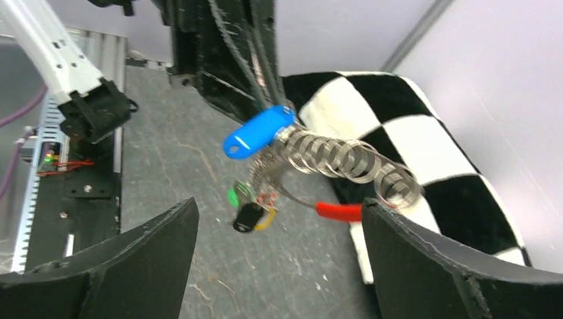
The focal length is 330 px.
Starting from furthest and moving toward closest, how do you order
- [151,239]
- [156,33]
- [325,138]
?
1. [156,33]
2. [325,138]
3. [151,239]

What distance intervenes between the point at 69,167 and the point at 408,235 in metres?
0.58

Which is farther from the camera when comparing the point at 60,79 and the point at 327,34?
the point at 327,34

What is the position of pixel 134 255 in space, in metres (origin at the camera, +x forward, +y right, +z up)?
(0.085, -0.038, -0.025)

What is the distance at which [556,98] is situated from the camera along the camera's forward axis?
625mm

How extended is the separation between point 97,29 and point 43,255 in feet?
1.66

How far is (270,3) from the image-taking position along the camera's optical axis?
0.705 ft

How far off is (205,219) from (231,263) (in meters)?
0.09

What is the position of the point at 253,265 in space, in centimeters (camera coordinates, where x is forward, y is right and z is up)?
(57.5, -4.8, -18.5)

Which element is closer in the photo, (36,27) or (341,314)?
(36,27)

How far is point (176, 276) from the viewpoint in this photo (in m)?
0.12

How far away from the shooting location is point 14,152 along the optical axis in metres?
0.52

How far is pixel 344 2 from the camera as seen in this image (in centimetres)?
79.8

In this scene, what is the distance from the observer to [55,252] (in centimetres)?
46.5

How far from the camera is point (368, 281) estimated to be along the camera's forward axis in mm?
558

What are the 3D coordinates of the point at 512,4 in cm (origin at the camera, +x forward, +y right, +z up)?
(69.9, 48.9, 32.6)

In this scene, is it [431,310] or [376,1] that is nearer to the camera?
[431,310]

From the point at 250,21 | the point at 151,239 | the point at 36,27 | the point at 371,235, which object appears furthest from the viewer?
the point at 36,27

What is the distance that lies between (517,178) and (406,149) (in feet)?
0.86

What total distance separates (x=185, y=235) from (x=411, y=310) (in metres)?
0.08

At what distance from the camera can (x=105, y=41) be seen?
727 mm

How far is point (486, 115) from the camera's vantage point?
2.430ft

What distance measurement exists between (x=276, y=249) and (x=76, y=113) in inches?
15.36
